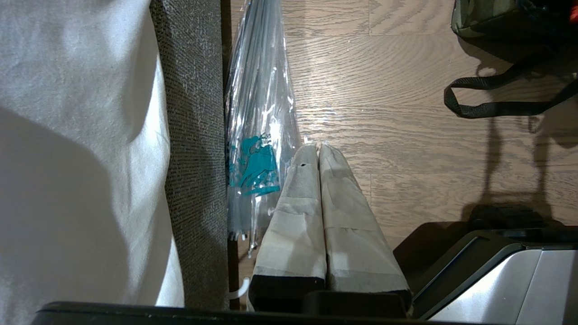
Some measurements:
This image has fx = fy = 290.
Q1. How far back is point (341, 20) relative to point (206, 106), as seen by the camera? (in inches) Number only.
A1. 7.3

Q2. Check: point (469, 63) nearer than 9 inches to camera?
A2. No.

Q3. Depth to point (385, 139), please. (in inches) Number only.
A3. 21.6

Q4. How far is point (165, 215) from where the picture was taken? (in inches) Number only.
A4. 9.4

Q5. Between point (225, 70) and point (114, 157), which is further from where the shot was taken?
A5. point (225, 70)

